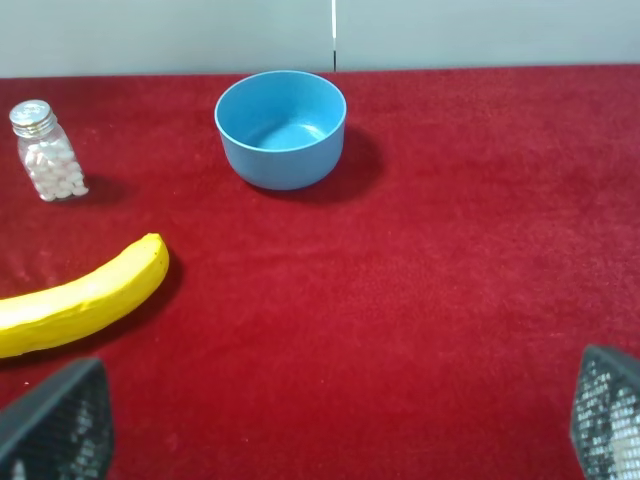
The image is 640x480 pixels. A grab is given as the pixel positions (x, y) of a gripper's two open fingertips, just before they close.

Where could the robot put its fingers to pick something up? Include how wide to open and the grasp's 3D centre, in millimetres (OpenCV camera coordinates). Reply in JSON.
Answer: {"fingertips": [[7, 157], [80, 133]], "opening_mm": 59, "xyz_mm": [-230, -80, 509]}

